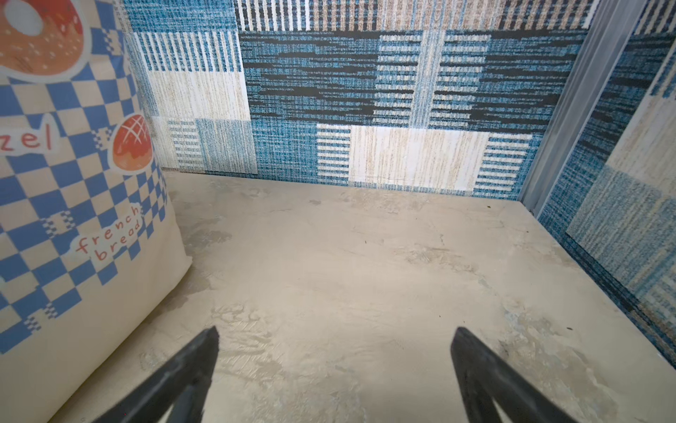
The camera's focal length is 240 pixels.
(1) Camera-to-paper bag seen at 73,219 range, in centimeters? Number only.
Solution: 13.7
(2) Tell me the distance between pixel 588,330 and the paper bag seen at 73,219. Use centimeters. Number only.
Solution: 42.9
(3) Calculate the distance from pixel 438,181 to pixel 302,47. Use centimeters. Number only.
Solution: 35.6
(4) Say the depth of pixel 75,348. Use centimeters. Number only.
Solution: 15.7
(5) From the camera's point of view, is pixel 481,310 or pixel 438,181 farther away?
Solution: pixel 438,181
